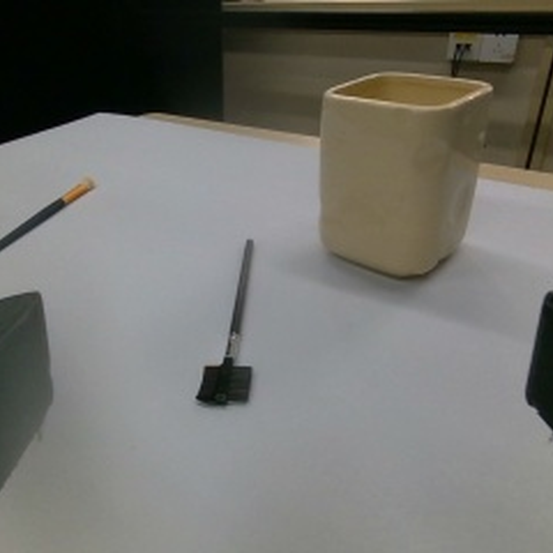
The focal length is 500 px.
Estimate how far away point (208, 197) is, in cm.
45.6
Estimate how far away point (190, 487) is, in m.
0.203
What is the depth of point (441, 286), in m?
0.314
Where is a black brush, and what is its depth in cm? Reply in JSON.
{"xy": [224, 385], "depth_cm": 24.6}
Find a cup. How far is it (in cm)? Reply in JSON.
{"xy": [404, 120], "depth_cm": 26.7}
